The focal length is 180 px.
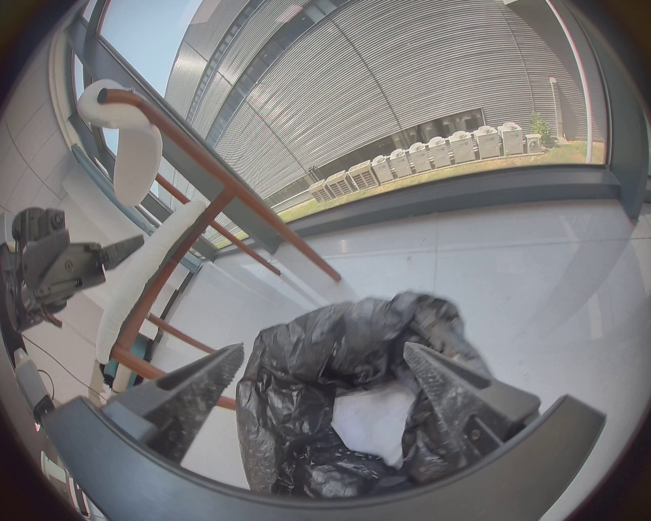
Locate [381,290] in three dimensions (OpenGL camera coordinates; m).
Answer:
(0.145, -0.073, -0.435)

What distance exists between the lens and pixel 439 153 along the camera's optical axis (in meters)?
0.389

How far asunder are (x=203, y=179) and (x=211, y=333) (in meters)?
0.815

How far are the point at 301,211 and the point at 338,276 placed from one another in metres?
0.447

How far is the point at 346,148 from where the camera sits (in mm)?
499

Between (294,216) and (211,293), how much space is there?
0.982 m

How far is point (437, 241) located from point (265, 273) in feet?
2.503

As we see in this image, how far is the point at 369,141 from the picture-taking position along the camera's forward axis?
453 mm

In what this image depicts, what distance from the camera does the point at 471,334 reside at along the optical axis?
0.835 ft

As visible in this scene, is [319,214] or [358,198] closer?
[358,198]

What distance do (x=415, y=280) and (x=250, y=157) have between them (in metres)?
0.778

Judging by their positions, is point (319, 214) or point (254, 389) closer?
point (254, 389)

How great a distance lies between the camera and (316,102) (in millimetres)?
401

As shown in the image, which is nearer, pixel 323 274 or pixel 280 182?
pixel 323 274

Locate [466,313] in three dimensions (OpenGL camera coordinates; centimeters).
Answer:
(27.9, -10.1, -28.1)

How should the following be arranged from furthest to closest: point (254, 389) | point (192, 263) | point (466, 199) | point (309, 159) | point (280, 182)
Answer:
point (192, 263)
point (280, 182)
point (309, 159)
point (466, 199)
point (254, 389)

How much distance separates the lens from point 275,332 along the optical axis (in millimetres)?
206

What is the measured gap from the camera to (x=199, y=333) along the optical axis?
97.4 centimetres

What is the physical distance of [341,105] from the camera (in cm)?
39.0

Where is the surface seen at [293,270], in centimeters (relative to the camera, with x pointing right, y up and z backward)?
(-13.0, -3.5, -73.0)

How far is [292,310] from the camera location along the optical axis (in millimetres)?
585

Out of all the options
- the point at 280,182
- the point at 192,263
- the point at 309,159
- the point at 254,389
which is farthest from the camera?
the point at 192,263

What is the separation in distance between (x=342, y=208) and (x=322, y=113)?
0.348 metres
